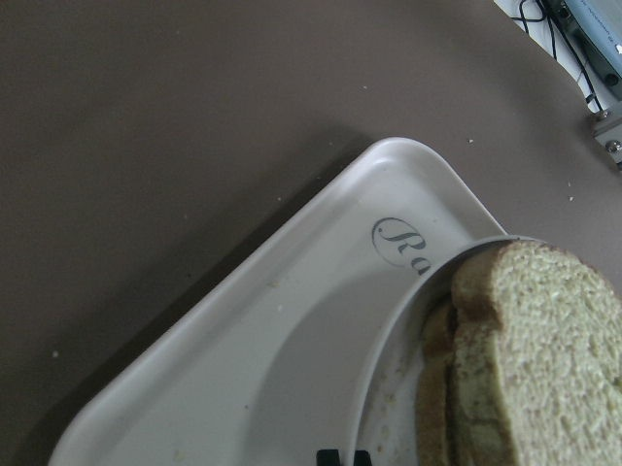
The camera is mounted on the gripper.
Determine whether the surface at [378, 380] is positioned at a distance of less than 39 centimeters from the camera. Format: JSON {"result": true}
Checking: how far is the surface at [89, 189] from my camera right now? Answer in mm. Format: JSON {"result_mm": 164}
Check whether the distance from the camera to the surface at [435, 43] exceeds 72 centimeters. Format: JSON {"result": false}
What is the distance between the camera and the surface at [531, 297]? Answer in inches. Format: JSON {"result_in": 6.8}
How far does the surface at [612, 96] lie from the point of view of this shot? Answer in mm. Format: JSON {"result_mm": 623}
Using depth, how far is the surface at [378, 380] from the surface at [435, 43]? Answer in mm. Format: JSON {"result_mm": 218}
